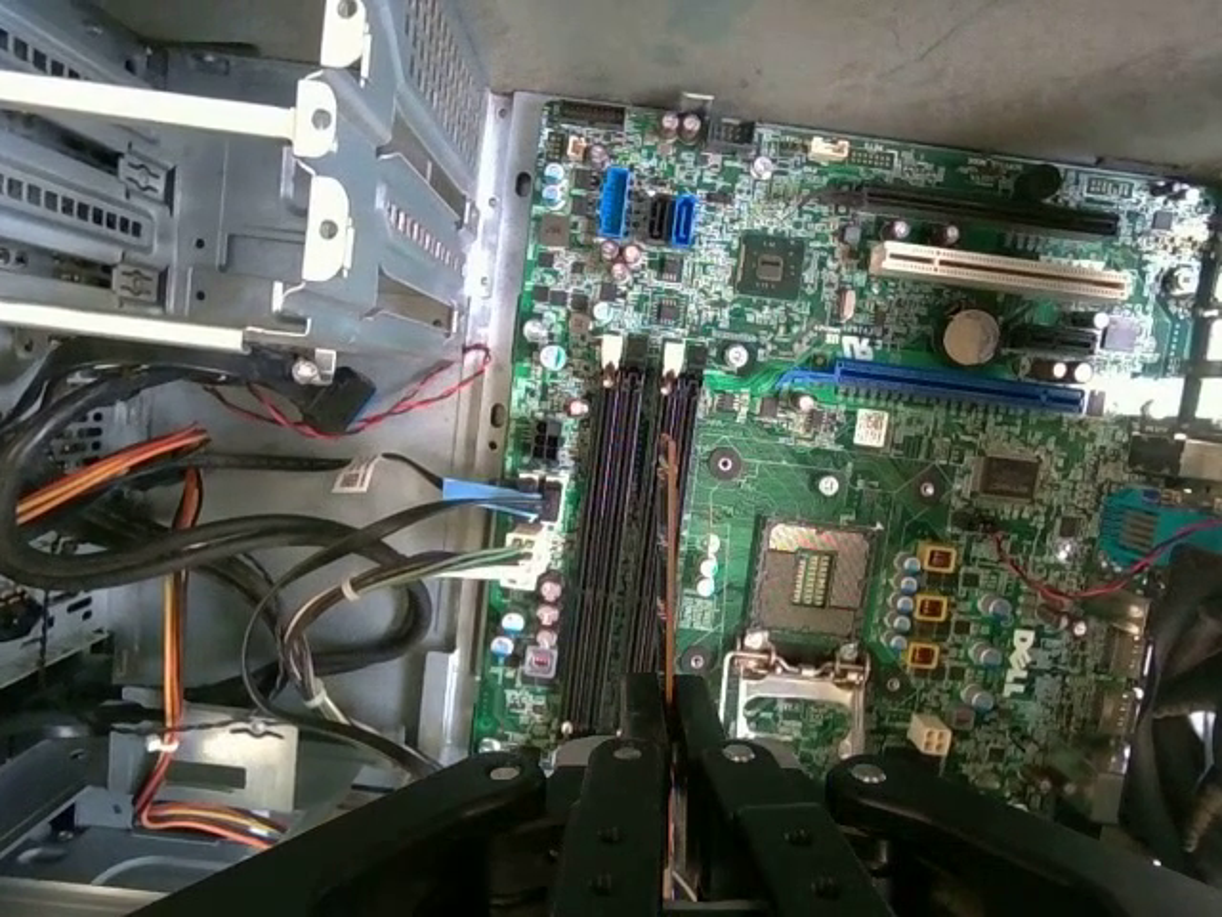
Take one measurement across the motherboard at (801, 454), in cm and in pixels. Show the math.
Physical size ≈ 23.2 cm
Opposite edges: (509, 419), (1163, 498)
Apparent size = √((1163 - 509)² + (498 - 419)²) = 659 px
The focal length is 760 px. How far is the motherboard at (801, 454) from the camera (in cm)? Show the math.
Depth = focal length × physical size / apparent size = 760 × 23.2 / 659 = 26.8 cm
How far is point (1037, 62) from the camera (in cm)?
20.5
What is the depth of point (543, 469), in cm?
27.5
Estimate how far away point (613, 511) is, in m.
0.27
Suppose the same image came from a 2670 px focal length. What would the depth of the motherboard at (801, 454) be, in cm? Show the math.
Depth = focal length × physical size / apparent size = 2670 × 23.2 / 659 = 94.0 cm
